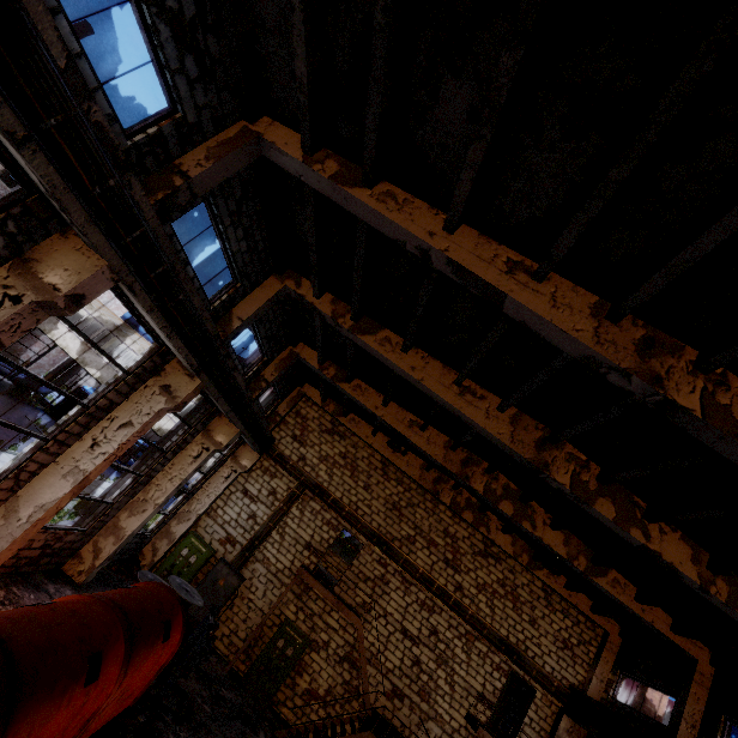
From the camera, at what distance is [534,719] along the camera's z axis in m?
14.8

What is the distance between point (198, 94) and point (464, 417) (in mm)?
8804

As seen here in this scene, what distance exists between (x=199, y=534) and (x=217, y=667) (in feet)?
16.4

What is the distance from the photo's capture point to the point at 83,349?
76.4 ft

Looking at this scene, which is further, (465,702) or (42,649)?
(465,702)

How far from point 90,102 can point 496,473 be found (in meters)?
14.2

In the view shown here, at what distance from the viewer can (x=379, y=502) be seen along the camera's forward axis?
1773cm

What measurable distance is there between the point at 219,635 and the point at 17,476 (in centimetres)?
1093

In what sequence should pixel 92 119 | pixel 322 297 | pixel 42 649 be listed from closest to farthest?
1. pixel 92 119
2. pixel 42 649
3. pixel 322 297

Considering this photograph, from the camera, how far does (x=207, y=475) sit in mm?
16795

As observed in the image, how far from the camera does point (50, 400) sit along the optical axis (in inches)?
1184

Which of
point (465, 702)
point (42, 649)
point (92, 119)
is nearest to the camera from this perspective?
point (92, 119)

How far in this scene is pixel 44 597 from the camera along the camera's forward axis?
393 inches

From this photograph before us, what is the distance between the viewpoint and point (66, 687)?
5.50 meters

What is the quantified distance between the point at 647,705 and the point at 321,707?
273 feet

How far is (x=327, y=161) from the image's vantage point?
7.13 m

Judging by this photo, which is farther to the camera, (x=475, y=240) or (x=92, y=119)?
(x=475, y=240)

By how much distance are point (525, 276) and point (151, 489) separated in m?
13.0

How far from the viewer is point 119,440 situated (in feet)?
29.7

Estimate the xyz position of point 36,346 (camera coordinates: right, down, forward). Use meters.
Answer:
(-24.27, -1.60, 28.29)

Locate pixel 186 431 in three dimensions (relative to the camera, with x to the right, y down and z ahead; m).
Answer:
(-6.18, 2.14, 13.03)

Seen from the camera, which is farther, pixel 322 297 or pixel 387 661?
pixel 387 661

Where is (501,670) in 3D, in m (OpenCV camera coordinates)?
(5.40, 12.26, 15.38)
